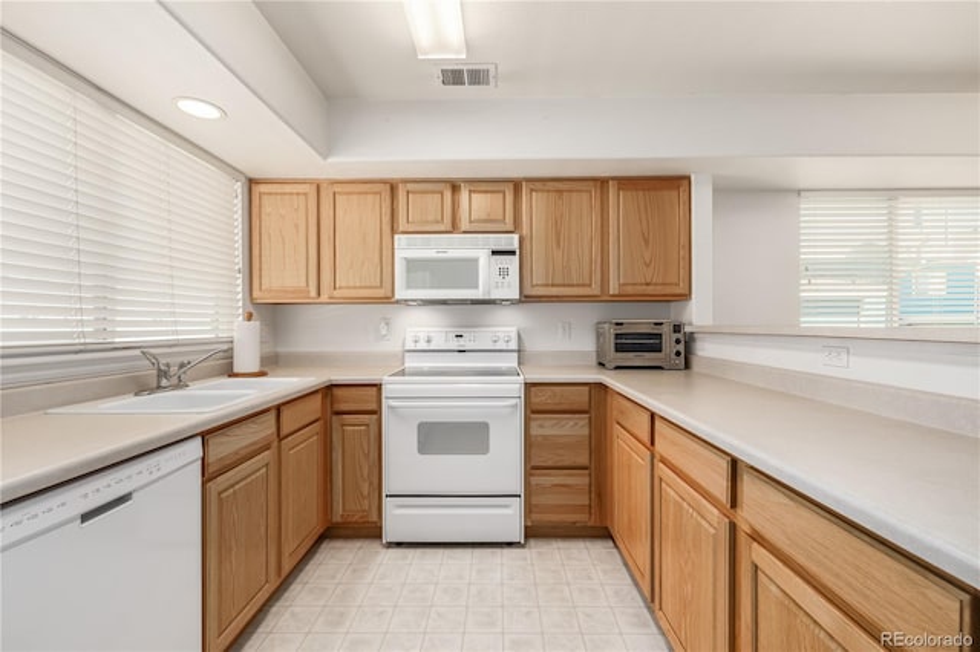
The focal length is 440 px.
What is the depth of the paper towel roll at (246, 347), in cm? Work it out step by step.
Edge pixels: (246, 320), (246, 374)
Physical size ≈ 29.1 cm
Apparent size = 374 - 320 = 54 px
Depth = focal length × physical size / apparent size = 440 × 29.1 / 54 = 237.1 cm
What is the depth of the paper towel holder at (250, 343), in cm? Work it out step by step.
Edge pixels: (246, 310), (248, 377)
Physical size ≈ 36.1 cm
Apparent size = √((248 - 246)² + (377 - 310)²) = 67 px
Depth = focal length × physical size / apparent size = 440 × 36.1 / 67 = 237.1 cm
